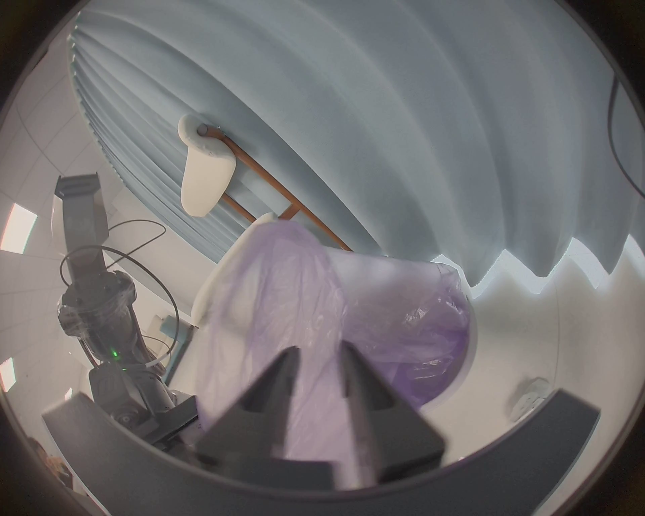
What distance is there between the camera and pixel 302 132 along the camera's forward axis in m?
0.28

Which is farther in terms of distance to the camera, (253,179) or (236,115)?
(253,179)

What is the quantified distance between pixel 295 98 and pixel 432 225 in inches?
16.61

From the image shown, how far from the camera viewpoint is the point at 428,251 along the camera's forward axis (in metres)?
0.46

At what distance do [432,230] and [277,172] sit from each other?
445 mm

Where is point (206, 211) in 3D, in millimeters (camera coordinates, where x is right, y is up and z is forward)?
(-479, 194, 628)

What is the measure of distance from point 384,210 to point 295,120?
0.27m

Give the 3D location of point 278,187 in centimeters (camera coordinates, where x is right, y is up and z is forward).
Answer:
(-12.0, 20.1, 46.4)

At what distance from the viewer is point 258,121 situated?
330mm

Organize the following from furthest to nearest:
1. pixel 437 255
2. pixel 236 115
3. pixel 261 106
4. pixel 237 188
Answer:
pixel 237 188 > pixel 437 255 > pixel 236 115 > pixel 261 106

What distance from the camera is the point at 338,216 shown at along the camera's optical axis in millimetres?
519

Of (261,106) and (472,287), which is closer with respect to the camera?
(261,106)

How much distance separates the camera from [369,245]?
59.0 cm

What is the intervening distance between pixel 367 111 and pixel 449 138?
6.91 inches

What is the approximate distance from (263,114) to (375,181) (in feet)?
0.85

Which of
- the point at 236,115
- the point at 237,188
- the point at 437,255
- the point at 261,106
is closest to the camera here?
the point at 261,106

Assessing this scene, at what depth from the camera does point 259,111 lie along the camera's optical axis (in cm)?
25.4

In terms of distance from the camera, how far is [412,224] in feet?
1.34

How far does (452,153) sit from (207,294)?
499 mm

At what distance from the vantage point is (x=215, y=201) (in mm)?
610

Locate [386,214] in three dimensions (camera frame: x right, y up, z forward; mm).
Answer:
(154, 105, 393)

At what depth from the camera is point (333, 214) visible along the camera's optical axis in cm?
51.4

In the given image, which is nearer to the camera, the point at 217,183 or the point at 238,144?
the point at 238,144
